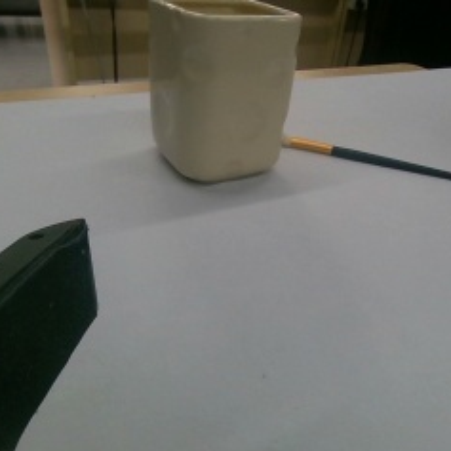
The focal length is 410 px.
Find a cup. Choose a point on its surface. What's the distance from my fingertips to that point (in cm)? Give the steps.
Where the fingertips would meet: pixel (291, 235), depth: about 11.2 cm
Cup: pixel (223, 86), depth: about 24.6 cm
Forward = object depth - fingertip depth = 24.6 - 11.2 = 13.4 cm
Right of the fingertips: about -2.9 cm
Down from the fingertips: about -8.7 cm
Distance = sqrt(forward^2 + right^2 + down^2) = sqrt(13.4^2 + (-2.9)^2 + (-8.7)^2) = 16.2 cm
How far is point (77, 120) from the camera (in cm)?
35.9
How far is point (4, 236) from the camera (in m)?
0.227
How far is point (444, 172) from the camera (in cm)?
34.3
